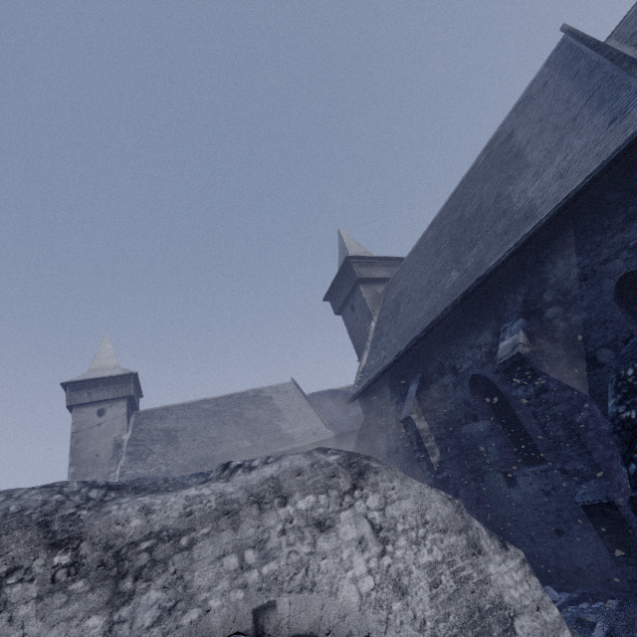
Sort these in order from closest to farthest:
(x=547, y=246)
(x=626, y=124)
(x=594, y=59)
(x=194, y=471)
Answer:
(x=626, y=124) < (x=547, y=246) < (x=594, y=59) < (x=194, y=471)

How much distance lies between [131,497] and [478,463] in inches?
382

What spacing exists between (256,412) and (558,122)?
74.5 ft

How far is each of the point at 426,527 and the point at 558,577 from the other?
8.18 meters

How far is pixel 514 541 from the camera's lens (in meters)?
8.60

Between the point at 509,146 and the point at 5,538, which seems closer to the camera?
the point at 5,538

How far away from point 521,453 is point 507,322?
11.9 ft

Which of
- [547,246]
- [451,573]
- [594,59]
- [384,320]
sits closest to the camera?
[451,573]

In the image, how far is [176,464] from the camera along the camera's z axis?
62.1 ft

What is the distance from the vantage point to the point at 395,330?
1375 centimetres

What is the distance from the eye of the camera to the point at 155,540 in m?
2.31

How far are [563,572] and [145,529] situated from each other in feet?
32.2

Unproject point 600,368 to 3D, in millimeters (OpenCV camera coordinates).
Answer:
(5786, 1031, 6531)

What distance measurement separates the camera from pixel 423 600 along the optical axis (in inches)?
95.7

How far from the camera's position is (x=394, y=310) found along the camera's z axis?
1531cm

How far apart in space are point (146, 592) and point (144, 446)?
21.4 metres

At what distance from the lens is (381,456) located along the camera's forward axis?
1377cm

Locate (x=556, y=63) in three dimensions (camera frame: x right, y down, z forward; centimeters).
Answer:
(731, -783, 977)

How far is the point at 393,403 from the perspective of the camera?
42.3 feet

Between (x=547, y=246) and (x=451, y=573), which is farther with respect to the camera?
(x=547, y=246)

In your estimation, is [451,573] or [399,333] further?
[399,333]

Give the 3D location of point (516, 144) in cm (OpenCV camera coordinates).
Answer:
(628, -552, 1012)

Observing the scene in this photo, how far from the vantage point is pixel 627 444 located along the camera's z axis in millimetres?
3217
